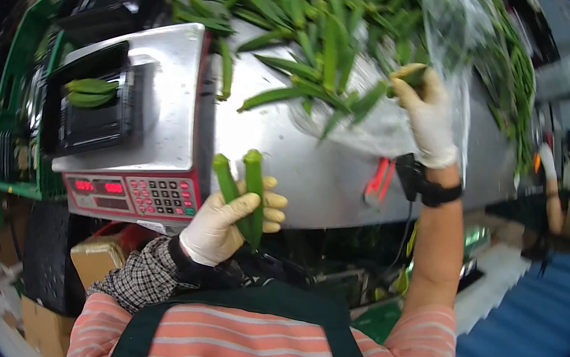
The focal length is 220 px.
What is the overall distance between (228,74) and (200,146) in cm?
13.5

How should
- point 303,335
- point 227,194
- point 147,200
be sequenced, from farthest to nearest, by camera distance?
1. point 147,200
2. point 227,194
3. point 303,335

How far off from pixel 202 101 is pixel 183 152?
0.470 ft

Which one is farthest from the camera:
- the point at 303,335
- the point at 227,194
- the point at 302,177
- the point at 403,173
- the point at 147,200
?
the point at 302,177

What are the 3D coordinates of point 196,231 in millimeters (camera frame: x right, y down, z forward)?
(-99, 60, 232)

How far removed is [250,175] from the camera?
0.243m

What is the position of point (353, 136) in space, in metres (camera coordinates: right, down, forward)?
(0.127, -0.078, 0.397)

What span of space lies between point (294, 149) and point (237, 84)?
16.0 centimetres

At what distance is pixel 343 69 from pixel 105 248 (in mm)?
952

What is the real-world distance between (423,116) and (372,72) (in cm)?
24.6

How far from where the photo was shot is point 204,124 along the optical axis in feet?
1.214

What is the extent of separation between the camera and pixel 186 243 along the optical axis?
0.763 feet

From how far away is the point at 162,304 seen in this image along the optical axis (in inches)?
7.07

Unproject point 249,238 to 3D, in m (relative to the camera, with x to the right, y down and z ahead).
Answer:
(-0.045, 0.075, 0.274)

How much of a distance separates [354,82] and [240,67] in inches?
8.72

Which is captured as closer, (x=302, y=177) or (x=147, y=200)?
(x=147, y=200)

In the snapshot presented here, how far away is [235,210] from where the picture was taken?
0.235 m

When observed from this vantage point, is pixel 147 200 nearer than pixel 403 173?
No

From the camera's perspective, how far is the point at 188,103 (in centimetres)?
26.0

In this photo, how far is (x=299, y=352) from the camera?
0.169 metres

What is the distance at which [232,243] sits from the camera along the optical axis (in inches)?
10.39

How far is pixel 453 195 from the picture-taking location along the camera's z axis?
0.219m

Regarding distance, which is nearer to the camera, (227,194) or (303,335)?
(303,335)
